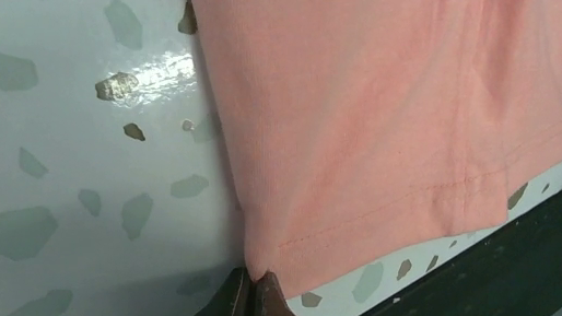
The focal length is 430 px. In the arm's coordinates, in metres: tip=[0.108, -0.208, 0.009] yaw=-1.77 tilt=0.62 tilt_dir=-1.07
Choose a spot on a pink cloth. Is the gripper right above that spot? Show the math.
Pink cloth: at (399, 80)
Spot straight below the gripper: (249, 272)
Gap right in the image ≈ 0.058 m
Gap up in the image ≈ 0.063 m
Image right, in the arm's axes = (cos(yaw), sin(yaw)) = (cos(-1.77), sin(-1.77)) = (-0.198, -0.980)
Image up, in the arm's axes = (-sin(yaw), cos(yaw)) = (0.980, -0.198)
Move = gap right · image right + gap up · image up = 0.058 · (-0.198, -0.980) + 0.063 · (0.980, -0.198) = (0.050, -0.069) m
New position = tip + move = (0.108, -0.208) + (0.050, -0.069) = (0.158, -0.277) m
Length of the move = √(0.050² + (-0.069)²) = 0.085 m
Lined up (within 0.02 m)? 0.085 ≥ 0.02, so no
